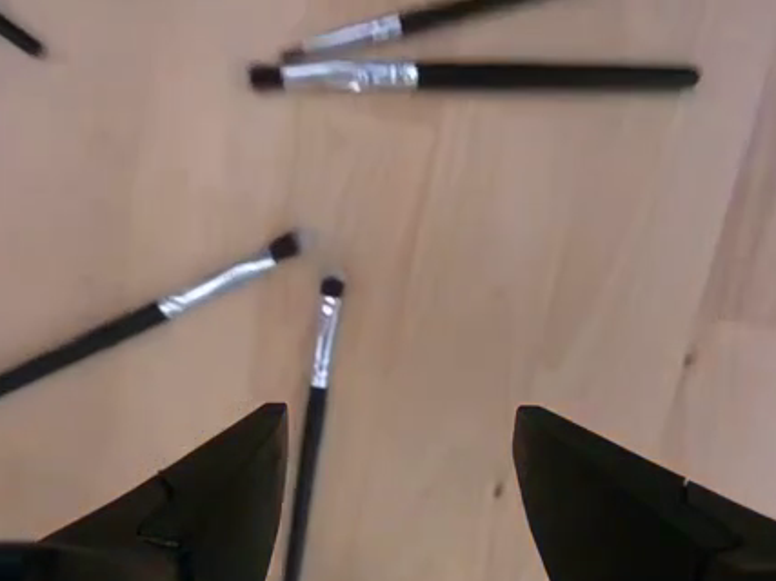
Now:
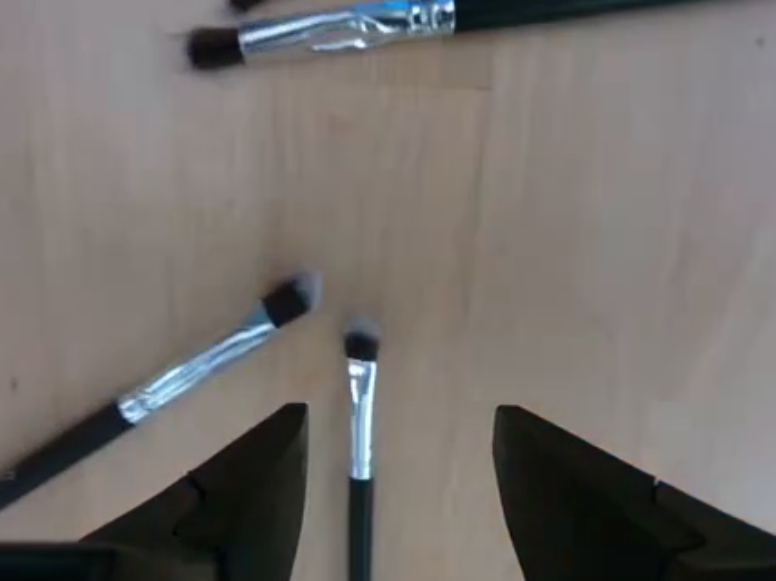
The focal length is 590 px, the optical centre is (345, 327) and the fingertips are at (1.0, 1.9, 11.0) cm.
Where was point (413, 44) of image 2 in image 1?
[391, 94]
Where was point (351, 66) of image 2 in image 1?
[351, 102]
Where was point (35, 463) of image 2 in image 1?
[91, 339]
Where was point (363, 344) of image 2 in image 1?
[334, 284]
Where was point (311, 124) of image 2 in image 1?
[321, 136]
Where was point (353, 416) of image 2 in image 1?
[320, 336]
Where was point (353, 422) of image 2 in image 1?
[319, 341]
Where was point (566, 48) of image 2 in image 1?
[489, 111]
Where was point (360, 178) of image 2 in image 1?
[347, 175]
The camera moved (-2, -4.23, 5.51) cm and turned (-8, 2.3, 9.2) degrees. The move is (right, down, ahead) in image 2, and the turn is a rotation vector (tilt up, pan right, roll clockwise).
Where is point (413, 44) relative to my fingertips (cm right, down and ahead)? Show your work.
In image 1: (391, 94)
Lens distortion: small
Without the rotation = (391, 94) rotated by (8, -2.3, -9.2) degrees = (322, -10)
Disparity in x = 322 - 413 = -91 px
Pixels from centre = 322 - 345 = -23 px
Depth = (focal length * move right - pixels from centre * move ahead) / disparity = (590 * (-2) - (-23) * 5.51) / (-91) = (-1180 - (-126.73)) / (-91) = -1053.27 / (-91) = 11.6 cm
Right of the camera = (x - centre x) * depth / focal length = (413 - 345) * 11.6 / 590 = 1.3 cm
Down from the camera = (y - centre y) * depth / focal length = (44 - 327) * 11.6 / 590 = -5.6 cm
Offset = (right, down, depth) - fingertips = (1.3, -5.6, 11.6) - (1.0, 1.9, 11.0) = (0.3, -7.5, 0.6) cm
Would the fingertips close on that exact spot? no
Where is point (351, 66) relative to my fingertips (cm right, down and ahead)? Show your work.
In image 1: (351, 102)
Lens distortion: small
Without the rotation = (351, 102) rotated by (8, -2.3, -9.2) degrees = (282, 6)
Disparity in x = 282 - 351 = -69 px
Pixels from centre = 282 - 345 = -63 px
Depth = (focal length * move right - pixels from centre * move ahead) / disparity = (590 * (-2) - (-63) * 5.51) / (-69) = (-1180 - (-347.13)) / (-69) = -832.87 / (-69) = 12.1 cm
Right of the camera = (x - centre x) * depth / focal length = (351 - 345) * 12.1 / 590 = 0.1 cm
Down from the camera = (y - centre y) * depth / focal length = (66 - 327) * 12.1 / 590 = -5.4 cm
Offset = (right, down, depth) - fingertips = (0.1, -5.4, 12.1) - (1.0, 1.9, 11.0) = (-0.9, -7.3, 1.1) cm
Would the fingertips close on that exact spot? no
